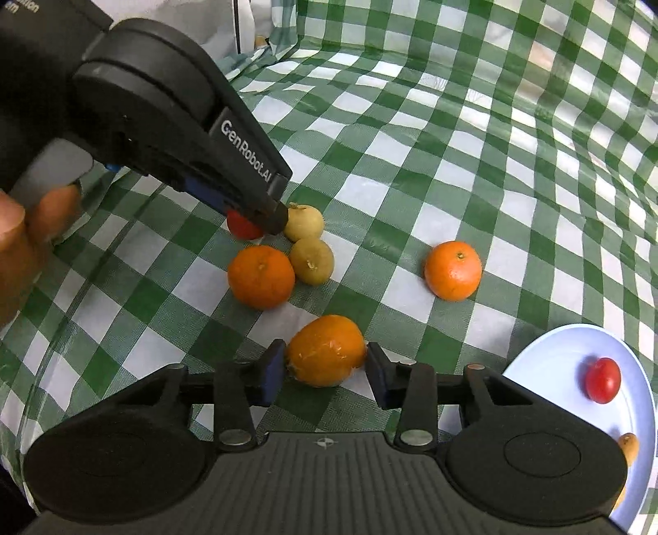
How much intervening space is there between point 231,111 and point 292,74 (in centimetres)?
32.4

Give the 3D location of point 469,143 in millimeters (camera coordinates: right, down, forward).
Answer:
(142, -131, 261)

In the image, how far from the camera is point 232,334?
17.8 cm

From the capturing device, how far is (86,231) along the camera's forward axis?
203 mm

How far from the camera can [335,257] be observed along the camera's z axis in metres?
0.205

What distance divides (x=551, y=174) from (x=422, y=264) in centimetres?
20.5

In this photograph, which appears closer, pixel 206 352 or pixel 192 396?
pixel 192 396

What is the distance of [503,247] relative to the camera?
209mm

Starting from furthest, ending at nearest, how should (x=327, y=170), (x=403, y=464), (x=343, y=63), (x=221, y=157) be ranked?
1. (x=343, y=63)
2. (x=327, y=170)
3. (x=221, y=157)
4. (x=403, y=464)

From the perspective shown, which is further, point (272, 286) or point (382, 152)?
point (382, 152)

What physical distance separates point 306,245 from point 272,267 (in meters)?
0.027

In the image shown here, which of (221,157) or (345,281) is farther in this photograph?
(345,281)

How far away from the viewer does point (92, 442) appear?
4.2cm

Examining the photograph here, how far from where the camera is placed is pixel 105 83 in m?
0.042

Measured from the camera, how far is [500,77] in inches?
11.37

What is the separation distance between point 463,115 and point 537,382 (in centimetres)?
27.7

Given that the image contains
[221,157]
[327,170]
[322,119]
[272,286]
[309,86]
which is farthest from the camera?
[309,86]

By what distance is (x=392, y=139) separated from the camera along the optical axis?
0.256 meters

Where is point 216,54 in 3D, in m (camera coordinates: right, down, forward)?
(-0.135, -0.271, 0.287)

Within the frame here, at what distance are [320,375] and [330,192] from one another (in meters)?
0.145

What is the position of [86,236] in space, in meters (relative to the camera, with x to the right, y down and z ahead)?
(-0.203, -0.034, 0.200)

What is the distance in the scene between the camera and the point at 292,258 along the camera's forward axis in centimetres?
18.5

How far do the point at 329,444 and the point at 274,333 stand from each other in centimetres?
12.9
